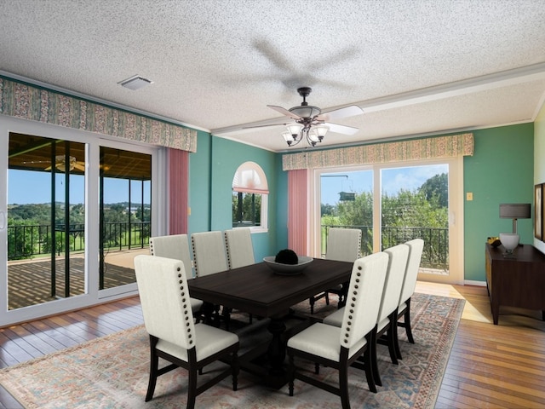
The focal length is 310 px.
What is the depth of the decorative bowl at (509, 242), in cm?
353.9
